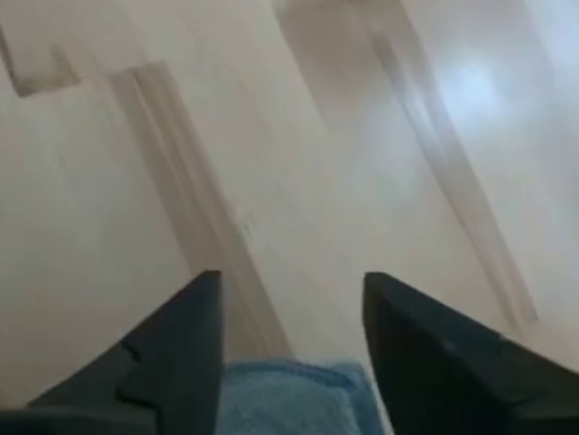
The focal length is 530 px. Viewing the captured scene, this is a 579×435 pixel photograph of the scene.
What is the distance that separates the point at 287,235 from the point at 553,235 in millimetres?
122

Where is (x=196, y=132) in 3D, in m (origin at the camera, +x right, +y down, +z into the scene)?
(-0.028, -0.025, 0.157)

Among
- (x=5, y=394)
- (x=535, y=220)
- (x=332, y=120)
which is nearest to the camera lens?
(x=5, y=394)

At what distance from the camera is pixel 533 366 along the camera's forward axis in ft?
0.229

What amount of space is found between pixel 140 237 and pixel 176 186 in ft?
0.059

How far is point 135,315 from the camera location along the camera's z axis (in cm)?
13.8

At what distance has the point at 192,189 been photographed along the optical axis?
15.2 centimetres

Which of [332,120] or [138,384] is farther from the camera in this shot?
[332,120]

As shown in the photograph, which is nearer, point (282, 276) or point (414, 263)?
point (282, 276)

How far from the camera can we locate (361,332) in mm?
170

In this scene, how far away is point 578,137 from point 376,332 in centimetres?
19.4

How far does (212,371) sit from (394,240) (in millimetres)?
110

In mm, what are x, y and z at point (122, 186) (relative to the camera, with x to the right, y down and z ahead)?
(-46, -9, 143)

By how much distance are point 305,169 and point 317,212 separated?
14 millimetres

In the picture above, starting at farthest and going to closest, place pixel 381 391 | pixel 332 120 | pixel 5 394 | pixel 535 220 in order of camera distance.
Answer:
pixel 535 220 → pixel 332 120 → pixel 5 394 → pixel 381 391

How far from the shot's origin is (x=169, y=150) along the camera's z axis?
152 millimetres

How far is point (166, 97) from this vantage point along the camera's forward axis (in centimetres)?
15.4

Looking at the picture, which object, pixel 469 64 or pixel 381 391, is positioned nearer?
pixel 381 391

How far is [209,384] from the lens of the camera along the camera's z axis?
0.084 meters

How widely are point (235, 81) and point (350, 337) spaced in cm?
8.7

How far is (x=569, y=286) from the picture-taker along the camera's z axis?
221 mm

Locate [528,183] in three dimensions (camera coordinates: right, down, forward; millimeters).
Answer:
(97, -14, 222)

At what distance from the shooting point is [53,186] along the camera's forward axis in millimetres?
135
